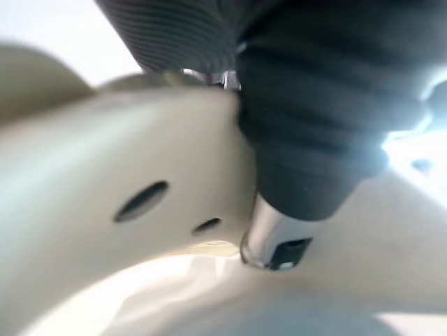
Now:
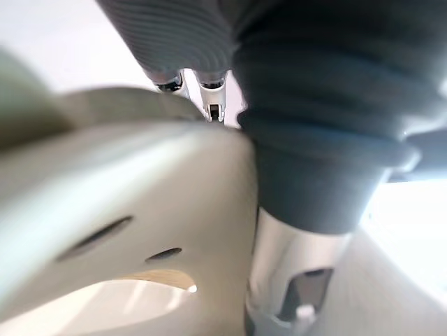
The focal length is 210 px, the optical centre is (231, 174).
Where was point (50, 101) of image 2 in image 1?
moved
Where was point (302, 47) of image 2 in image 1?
on the gripper
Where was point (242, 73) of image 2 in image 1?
on the gripper
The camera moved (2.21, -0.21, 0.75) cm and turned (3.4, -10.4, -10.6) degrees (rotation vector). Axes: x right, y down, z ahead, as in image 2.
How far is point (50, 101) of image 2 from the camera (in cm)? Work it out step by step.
Same point in image 1: it moved, so can't triangulate
Depth ≈ 7.0 cm
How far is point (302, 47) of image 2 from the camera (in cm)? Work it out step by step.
Same point in image 1: it moves with the camera, so can't triangulate
Depth ≈ 3.8 cm
